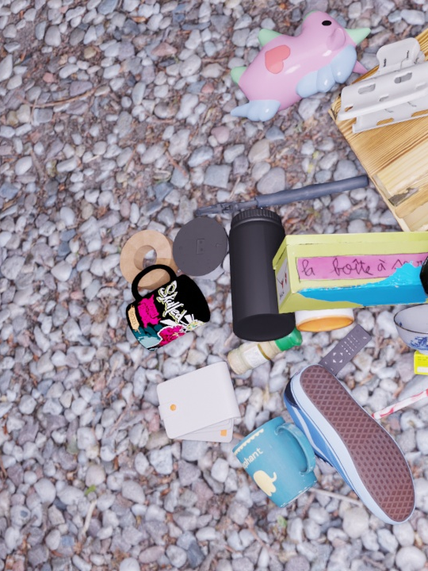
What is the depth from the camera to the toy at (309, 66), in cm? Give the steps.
Edge pixels: (240, 89), (368, 28)
Actual size parallel to the image plane ~ 21.8 cm
Apparent size = sqrt((368 - 240)**2 + (89 - 28)**2) = 142 px
Focal length ~ 730 px
Distance = focal length * actual size / apparent size = 730 * 21.8 / 142 = 112.1 cm
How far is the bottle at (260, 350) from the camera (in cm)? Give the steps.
Edge pixels: (228, 365), (299, 330)
Actual size parallel to the image plane ~ 11.5 cm
Apparent size = sqrt((299 - 228)**2 + (365 - 330)**2) = 79 px
Distance = focal length * actual size / apparent size = 730 * 11.5 / 79 = 106.3 cm
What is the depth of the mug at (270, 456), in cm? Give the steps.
Edge pixels: (255, 429), (303, 493)
Actual size parallel to the image plane ~ 10.9 cm
Apparent size = sqrt((303 - 255)**2 + (493 - 429)**2) = 80 px
Distance = focal length * actual size / apparent size = 730 * 10.9 / 80 = 99.5 cm
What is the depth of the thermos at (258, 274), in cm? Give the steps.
Edge pixels: (256, 208), (264, 341)
Actual size parallel to the image plane ~ 19.3 cm
Apparent size = sqrt((264 - 256)**2 + (341 - 208)**2) = 133 px
Distance = focal length * actual size / apparent size = 730 * 19.3 / 133 = 105.9 cm
